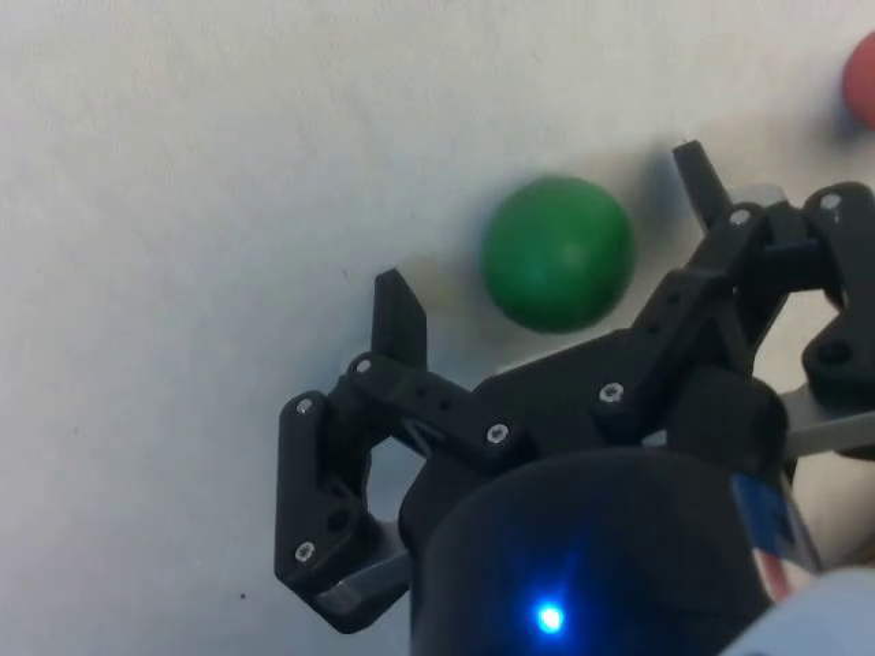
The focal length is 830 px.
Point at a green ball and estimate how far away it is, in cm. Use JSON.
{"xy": [559, 252], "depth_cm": 21.3}
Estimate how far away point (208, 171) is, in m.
0.243
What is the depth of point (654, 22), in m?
0.223
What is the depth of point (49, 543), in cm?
32.2
